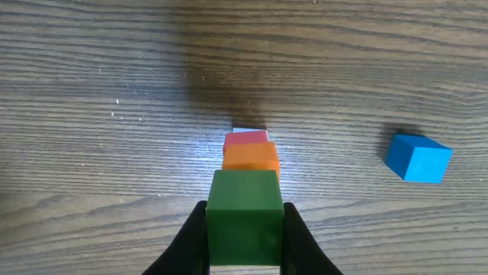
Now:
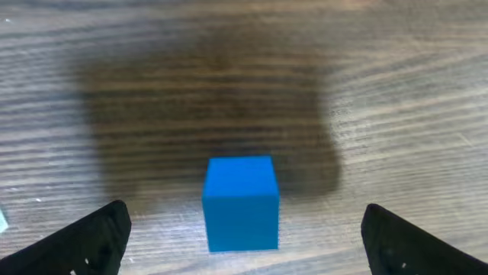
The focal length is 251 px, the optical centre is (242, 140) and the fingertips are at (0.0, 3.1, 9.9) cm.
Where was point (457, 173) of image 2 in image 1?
out of view
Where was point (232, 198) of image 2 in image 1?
[430, 150]
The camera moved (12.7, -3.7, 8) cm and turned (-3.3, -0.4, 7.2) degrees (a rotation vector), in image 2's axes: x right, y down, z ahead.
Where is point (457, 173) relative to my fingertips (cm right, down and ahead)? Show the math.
Same point in image 1: out of view, so can't triangulate
Depth by eye ≈ 11.2 cm
Right of the camera = (x - centre x) * depth / focal length = (457 - 242) * 11.2 / 251 = 9.6 cm
Down from the camera = (y - centre y) * depth / focal length = (173 - 140) * 11.2 / 251 = 1.5 cm
Offset = (right, down, depth) - fingertips = (9.6, 1.5, 11.2) - (0.0, 3.1, 9.9) = (9.6, -1.6, 1.3) cm
If I closed now, would that point be between the fingertips? no
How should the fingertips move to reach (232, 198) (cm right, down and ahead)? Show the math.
Same point in image 1: (430, 150)
Lens distortion: small
Corrected for the turn = (430, 150) rotated by (3.3, 0.4, -7.2) degrees = (432, 112)
Disparity in x = 432 - 232 = 200 px
Pixels from centre = 432 - 242 = 190 px
Depth = (focal length * move right - pixels from centre * move ahead) / disparity = (251 * 12.7 - 190 * 8) / 200 = (3187.7 - 1520) / 200 = 1667.7 / 200 = 8.3 cm
Right of the camera = (x - centre x) * depth / focal length = (232 - 242) * 8.3 / 251 = -0.3 cm
Down from the camera = (y - centre y) * depth / focal length = (198 - 140) * 8.3 / 251 = 1.9 cm
Offset = (right, down, depth) - fingertips = (-0.3, 1.9, 8.3) - (0.0, 3.1, 9.9) = (-0.3, -1.2, -1.6) cm
If I closed now, would that point be between the fingertips? maybe
